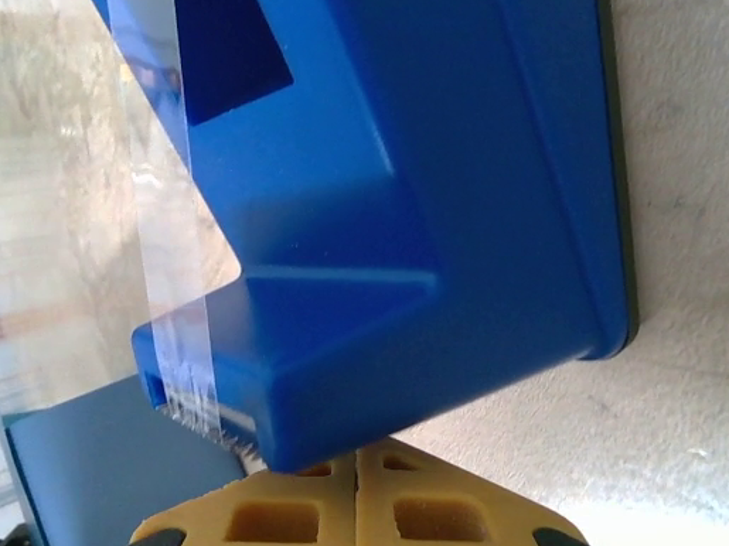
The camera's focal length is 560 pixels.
If you measured straight from point (317, 289) to point (41, 193) with a ruler, what would you get, in centimetres? Return JSON.
Answer:
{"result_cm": 39.8}
What's the z-distance of point (415, 393) from the camera, in centimetres? Return JSON.
Answer:
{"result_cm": 6.7}
Depth reading at point (671, 347), in centimetres? Return JSON.
Answer:
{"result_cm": 9.3}
I'd like to know which is nearer the camera: point (41, 193) or point (371, 477). Return JSON.
Answer:
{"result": "point (371, 477)"}
How much distance separates the camera from point (30, 20), in centimetres? Return JSON.
Answer:
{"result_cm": 32.2}
